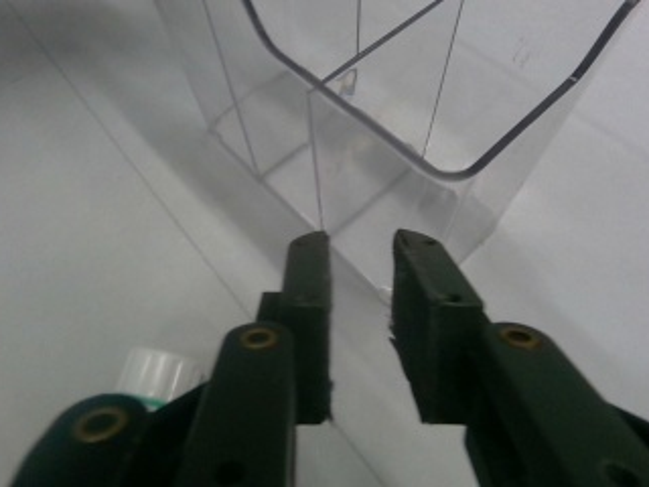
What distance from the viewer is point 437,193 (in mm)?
91

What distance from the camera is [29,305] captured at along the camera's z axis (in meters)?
0.17

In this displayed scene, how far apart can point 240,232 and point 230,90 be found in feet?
0.19

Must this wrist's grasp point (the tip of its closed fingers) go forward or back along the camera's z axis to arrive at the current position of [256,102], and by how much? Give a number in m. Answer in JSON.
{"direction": "forward", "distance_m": 0.022}

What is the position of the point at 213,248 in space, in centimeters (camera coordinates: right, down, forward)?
(-4.5, 0.2, 17.8)

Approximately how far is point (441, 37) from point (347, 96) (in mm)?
64

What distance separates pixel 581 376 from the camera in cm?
6.3

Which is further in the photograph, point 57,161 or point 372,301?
point 57,161

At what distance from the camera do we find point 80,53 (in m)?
0.23

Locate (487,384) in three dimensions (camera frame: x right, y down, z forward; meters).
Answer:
(0.025, 0.021, 0.067)

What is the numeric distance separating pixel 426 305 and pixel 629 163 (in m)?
0.16

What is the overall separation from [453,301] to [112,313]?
0.14 meters

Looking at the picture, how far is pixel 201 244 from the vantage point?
7.04 inches

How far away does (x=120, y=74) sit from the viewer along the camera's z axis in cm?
22.5

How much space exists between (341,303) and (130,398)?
109 millimetres

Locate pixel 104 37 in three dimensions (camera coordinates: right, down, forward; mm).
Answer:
(-121, -113, 239)

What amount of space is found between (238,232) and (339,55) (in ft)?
0.36

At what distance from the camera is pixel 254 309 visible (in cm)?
16.5

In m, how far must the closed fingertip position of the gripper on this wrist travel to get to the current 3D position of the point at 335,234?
0.05

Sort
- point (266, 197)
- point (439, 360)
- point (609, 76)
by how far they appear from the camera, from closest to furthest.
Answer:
point (439, 360)
point (266, 197)
point (609, 76)

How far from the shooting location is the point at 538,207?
0.18 meters

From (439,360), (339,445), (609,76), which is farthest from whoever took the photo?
(609,76)

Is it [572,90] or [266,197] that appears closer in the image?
[572,90]

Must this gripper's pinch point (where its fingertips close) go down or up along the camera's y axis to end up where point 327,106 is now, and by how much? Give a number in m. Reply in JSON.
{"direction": "up", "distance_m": 0.039}

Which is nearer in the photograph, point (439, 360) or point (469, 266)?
point (439, 360)

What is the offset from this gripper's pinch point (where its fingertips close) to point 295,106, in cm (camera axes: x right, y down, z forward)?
(-1.6, -4.4, 0.1)

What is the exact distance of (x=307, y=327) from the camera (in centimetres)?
7.6
